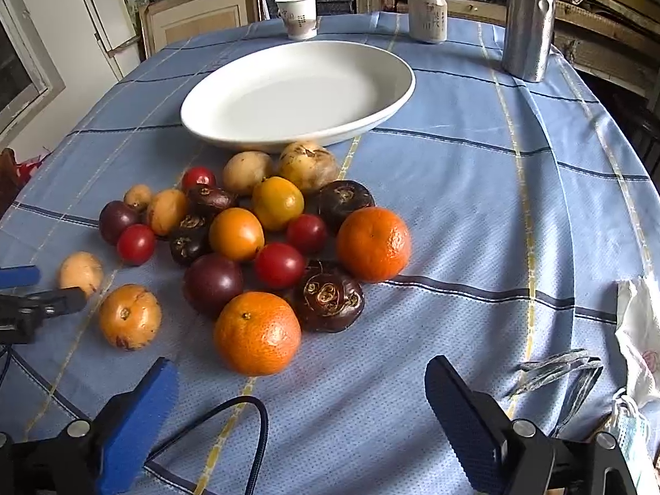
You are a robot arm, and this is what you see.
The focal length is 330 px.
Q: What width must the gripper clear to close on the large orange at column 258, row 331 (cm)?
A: about 4.4cm
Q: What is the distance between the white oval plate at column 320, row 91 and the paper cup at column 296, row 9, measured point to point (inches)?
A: about 10.2in
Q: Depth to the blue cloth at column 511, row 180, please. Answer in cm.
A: about 23.5cm
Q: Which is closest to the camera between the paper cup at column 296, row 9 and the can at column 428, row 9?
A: the can
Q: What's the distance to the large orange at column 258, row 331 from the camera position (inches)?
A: about 6.3in
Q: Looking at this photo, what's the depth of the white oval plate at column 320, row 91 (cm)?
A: about 34.2cm
